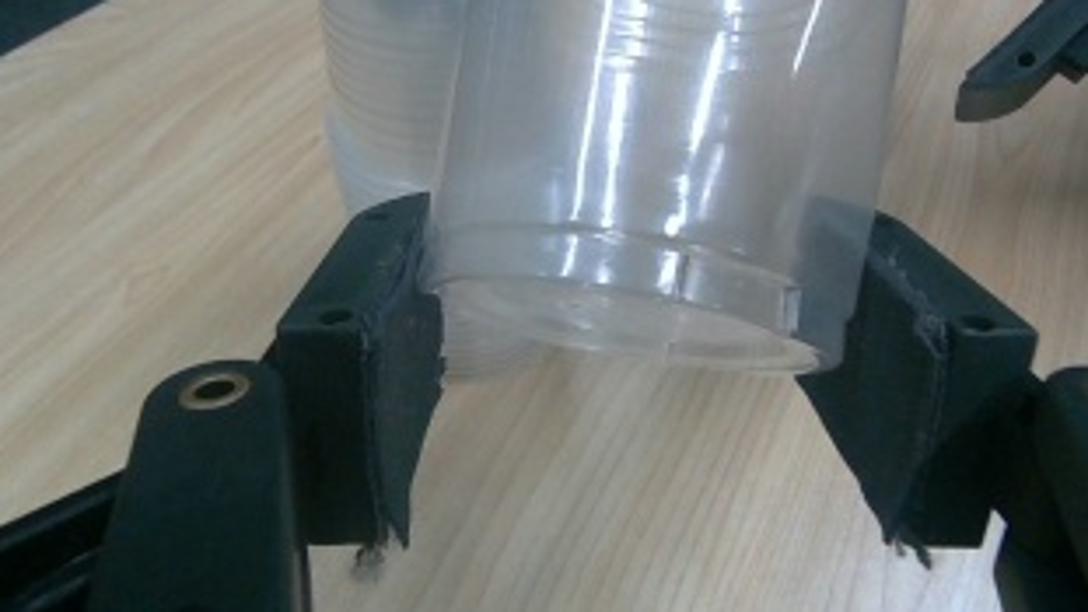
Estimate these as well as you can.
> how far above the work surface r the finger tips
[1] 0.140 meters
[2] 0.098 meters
1
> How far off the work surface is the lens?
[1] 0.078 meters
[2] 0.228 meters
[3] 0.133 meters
2
